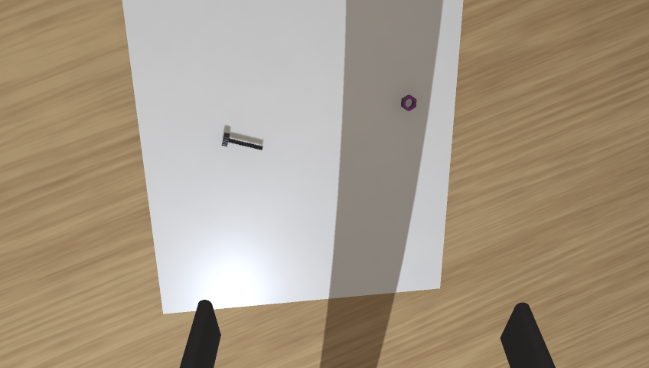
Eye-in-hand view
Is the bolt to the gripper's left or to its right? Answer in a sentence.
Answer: Compared with the jaws, the bolt is off to the left.
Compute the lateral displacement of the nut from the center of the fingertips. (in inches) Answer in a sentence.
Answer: With respect to the gripper tips, the lateral displacement of the nut is 3 in to the right.
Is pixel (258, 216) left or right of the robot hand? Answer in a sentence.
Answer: Aligning the TCP with pixel (258, 216) requires a shift to the left.
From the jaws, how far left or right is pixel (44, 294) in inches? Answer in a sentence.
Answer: The horizontal offset in the image from the tool tip to pixel (44, 294) is 11 in to the left.
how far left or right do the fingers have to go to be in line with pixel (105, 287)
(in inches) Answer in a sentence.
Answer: Measured sideways from the fingers, the position of pixel (105, 287) is 9 in to the left.
